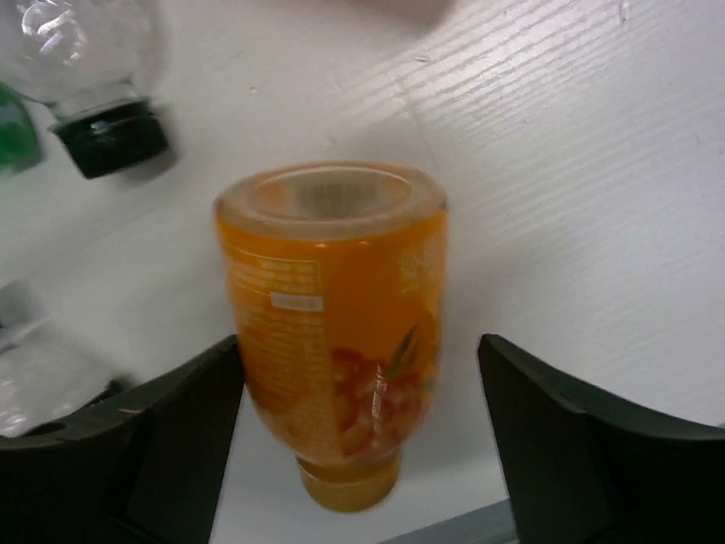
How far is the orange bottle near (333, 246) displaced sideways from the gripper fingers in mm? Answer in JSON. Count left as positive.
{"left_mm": 6}
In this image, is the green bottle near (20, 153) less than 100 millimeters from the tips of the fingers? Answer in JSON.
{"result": false}
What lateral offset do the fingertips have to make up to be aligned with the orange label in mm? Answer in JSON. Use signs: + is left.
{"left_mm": 5}
